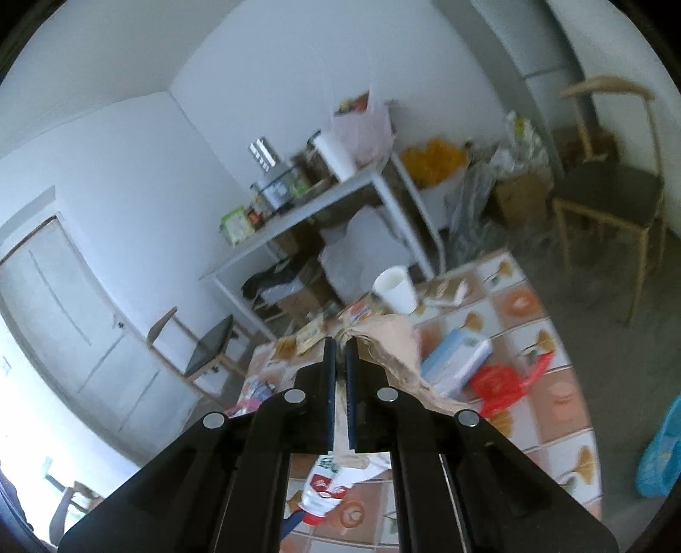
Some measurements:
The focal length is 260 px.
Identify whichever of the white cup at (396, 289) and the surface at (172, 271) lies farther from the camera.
surface at (172, 271)

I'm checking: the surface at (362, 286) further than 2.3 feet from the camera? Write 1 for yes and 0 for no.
1

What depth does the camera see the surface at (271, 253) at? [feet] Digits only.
6.3

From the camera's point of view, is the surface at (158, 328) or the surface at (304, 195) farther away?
surface at (158, 328)

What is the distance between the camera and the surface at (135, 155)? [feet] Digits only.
5.1

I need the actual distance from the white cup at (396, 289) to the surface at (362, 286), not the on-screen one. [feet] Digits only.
3.4

